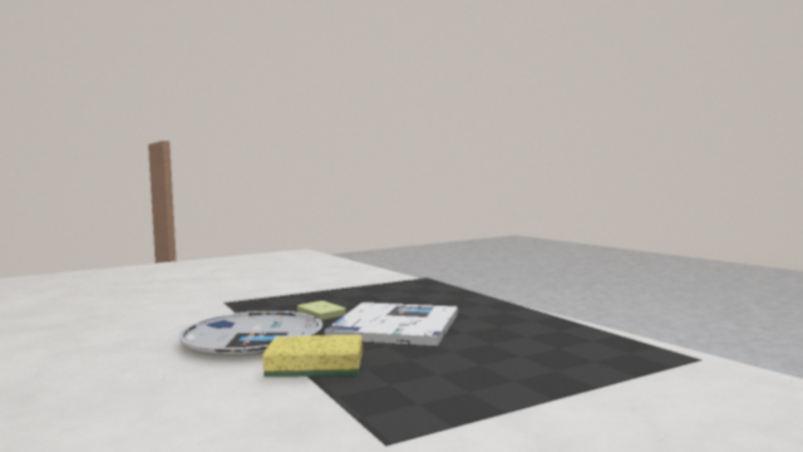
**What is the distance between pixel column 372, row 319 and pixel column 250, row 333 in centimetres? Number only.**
15.6

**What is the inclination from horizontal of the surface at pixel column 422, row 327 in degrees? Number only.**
0

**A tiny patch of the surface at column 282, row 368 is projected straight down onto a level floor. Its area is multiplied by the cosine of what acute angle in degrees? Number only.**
89

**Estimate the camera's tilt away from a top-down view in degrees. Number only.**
84

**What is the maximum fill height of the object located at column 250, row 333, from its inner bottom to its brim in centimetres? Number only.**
1.0

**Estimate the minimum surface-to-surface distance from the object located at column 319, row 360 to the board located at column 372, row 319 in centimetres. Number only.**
5.7

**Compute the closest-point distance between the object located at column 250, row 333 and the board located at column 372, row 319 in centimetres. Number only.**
0.6

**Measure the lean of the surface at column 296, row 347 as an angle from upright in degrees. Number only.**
89

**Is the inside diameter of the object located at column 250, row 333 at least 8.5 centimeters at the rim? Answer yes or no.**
yes

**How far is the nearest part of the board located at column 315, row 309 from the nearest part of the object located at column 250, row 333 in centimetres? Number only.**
2.6

